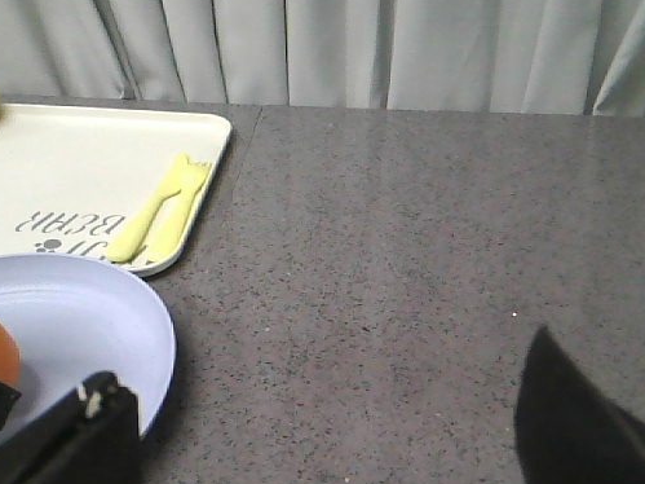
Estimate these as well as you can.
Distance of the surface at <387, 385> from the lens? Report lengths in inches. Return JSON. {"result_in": 15.7}
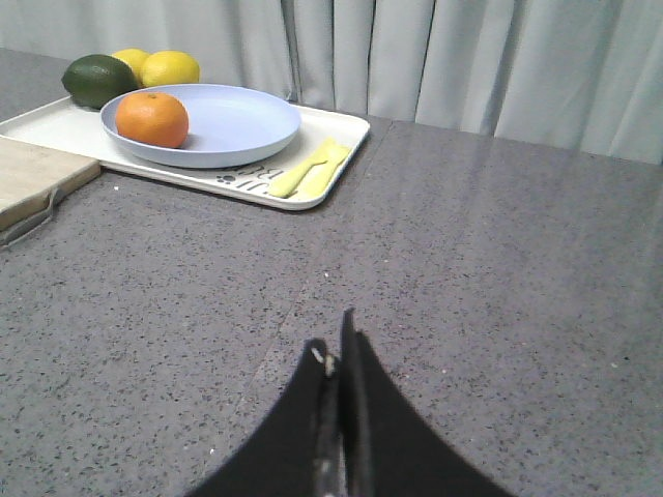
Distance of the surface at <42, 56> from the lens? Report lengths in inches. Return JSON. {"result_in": 32.9}
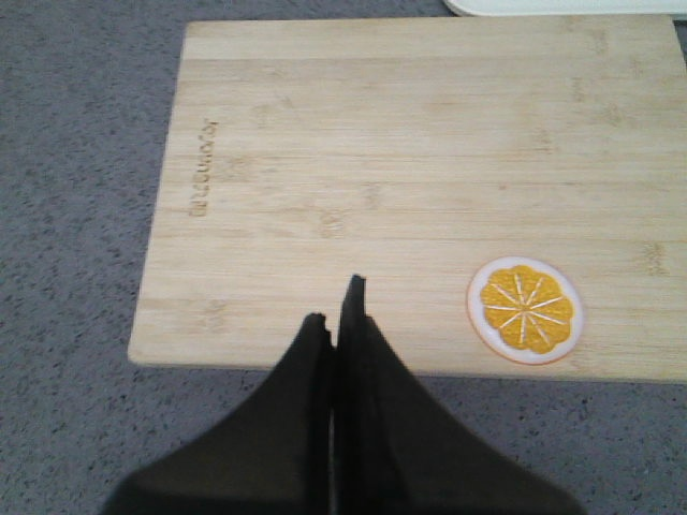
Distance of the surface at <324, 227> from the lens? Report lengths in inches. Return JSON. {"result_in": 11.9}
